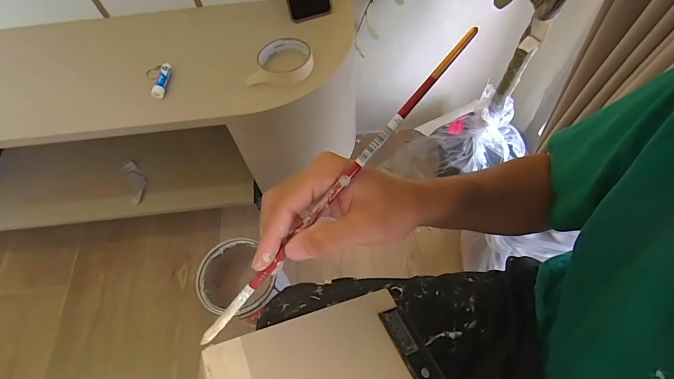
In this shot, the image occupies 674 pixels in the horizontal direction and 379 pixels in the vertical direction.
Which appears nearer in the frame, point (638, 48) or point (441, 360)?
point (638, 48)

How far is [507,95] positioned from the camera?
73.2 cm

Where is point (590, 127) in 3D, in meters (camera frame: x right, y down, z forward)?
(0.242, -0.059, 0.336)

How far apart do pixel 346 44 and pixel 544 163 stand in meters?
0.438

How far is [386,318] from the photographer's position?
31.5 centimetres

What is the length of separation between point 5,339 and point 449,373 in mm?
1062

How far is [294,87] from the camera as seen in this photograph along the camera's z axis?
0.576 meters

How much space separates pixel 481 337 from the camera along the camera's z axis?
0.476m

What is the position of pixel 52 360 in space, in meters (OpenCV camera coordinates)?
(-0.692, 0.415, 0.855)

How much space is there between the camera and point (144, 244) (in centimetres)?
94.9

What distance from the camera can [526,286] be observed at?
1.664 ft

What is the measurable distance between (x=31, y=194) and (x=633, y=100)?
1.113m

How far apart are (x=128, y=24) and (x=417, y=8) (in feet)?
1.876

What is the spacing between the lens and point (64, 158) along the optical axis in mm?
863

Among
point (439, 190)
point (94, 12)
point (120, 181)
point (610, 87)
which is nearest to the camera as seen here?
point (439, 190)

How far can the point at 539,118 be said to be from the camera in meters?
0.907

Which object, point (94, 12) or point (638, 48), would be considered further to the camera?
point (94, 12)

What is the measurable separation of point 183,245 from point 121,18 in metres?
0.541

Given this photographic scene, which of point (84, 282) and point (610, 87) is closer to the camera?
point (610, 87)

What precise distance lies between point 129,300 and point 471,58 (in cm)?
105.6

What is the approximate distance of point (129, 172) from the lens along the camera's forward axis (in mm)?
830

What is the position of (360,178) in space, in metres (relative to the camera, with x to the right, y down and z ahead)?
(0.017, -0.008, 0.261)

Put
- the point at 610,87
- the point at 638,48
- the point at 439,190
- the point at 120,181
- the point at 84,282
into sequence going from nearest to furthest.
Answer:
1. the point at 439,190
2. the point at 638,48
3. the point at 610,87
4. the point at 120,181
5. the point at 84,282
